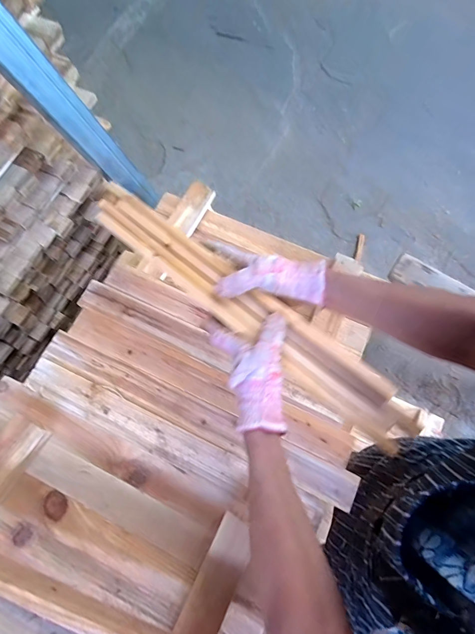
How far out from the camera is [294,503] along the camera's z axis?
0.36 metres

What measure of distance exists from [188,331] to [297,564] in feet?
1.20

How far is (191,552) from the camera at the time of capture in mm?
484

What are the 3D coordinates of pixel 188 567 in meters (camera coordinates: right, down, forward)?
(-0.068, 0.345, 0.477)

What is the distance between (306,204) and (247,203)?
368mm

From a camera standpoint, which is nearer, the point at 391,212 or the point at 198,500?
the point at 198,500

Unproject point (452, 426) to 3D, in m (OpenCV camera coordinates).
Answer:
(1.076, 0.546, 1.733)

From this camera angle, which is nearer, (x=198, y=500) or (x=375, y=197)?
(x=198, y=500)

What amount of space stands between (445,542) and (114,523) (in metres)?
0.42

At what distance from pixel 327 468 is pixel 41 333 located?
726mm

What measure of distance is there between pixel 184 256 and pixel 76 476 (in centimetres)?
36.4

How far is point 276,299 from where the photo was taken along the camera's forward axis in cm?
44.4

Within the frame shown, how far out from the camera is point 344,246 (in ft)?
6.81

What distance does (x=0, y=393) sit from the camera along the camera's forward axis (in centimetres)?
55.5

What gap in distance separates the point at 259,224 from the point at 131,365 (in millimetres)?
1769

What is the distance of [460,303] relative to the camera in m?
0.37

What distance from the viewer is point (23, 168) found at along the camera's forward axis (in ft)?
2.08

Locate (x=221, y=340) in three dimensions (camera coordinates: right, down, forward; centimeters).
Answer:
(-2.1, 3.1, 44.9)

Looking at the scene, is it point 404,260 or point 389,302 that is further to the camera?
point 404,260

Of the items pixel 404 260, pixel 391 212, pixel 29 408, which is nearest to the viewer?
pixel 29 408

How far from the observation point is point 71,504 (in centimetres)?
50.3

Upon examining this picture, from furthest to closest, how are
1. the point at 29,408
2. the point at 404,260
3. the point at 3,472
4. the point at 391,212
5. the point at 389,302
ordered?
1. the point at 391,212
2. the point at 404,260
3. the point at 29,408
4. the point at 3,472
5. the point at 389,302

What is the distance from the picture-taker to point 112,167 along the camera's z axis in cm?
65.8
